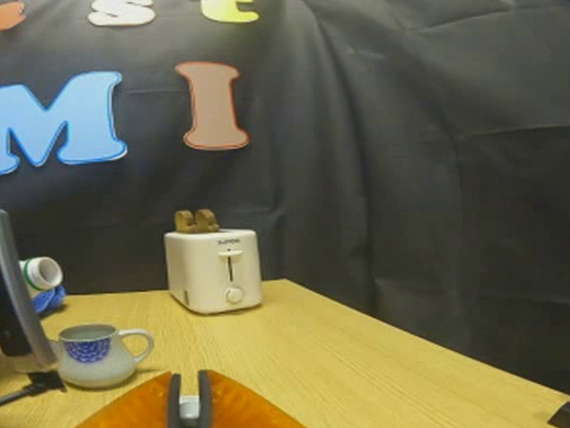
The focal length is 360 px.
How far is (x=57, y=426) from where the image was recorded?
0.186 meters

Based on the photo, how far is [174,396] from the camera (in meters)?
0.101

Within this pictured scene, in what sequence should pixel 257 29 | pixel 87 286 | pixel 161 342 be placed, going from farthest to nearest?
pixel 257 29 > pixel 87 286 > pixel 161 342

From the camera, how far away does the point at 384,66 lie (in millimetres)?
768

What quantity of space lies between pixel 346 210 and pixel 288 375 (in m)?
0.546

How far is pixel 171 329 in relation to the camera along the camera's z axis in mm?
469

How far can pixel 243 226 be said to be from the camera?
82.3 cm

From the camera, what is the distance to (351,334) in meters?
0.432

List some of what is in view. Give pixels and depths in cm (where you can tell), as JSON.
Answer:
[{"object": "blue cloth", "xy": [50, 299]}, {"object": "teapot", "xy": [99, 356], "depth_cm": 26.7}]

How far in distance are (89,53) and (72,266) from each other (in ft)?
2.068

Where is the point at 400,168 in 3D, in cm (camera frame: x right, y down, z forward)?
(26.2, -11.4, 74.6)

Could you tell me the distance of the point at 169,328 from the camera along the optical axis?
0.475 metres

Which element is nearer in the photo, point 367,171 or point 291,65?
point 367,171

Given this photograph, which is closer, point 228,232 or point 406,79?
point 228,232

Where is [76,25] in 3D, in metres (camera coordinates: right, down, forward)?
(-0.523, -0.640, 0.736)

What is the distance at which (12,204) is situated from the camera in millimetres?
600

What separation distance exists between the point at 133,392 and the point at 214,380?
3.2cm

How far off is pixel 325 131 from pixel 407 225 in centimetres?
32.2
